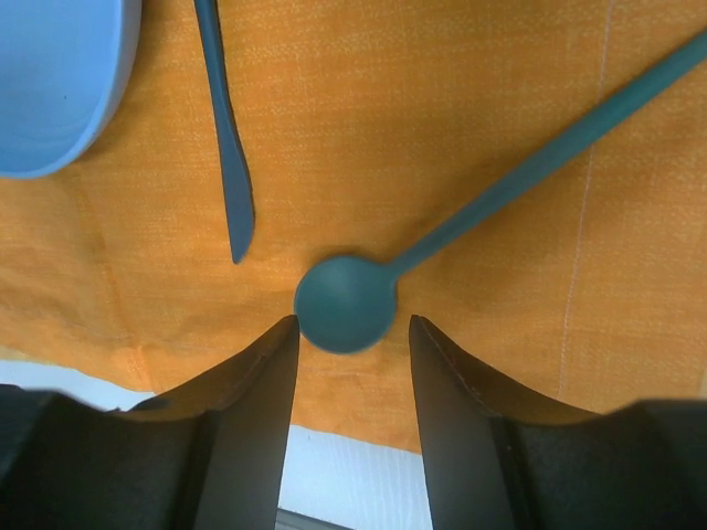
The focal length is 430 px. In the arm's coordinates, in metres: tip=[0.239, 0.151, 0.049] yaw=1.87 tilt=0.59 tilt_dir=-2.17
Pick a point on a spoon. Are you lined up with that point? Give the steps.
Spoon: at (345, 297)
Where the gripper would land: (381, 284)
Gap right in the picture ≈ -0.014 m
Gap up in the picture ≈ -0.007 m
Picture right, in the arm's axes = (cos(yaw), sin(yaw)) = (cos(1.87), sin(1.87)) = (-0.295, 0.956)
Picture up, in the arm's axes = (-sin(yaw), cos(yaw)) = (-0.956, -0.295)
Move = gap right * picture right + gap up * picture up = -0.014 * (-0.295, 0.956) + (-0.007) * (-0.956, -0.295) = (0.011, -0.011) m
New position = tip + move = (0.239, 0.151) + (0.011, -0.011) = (0.250, 0.140) m
Length of the move = sqrt(0.011^2 + (-0.011)^2) = 0.016 m
Lined up (within 0.02 m)? 0.016 < 0.02, so yes
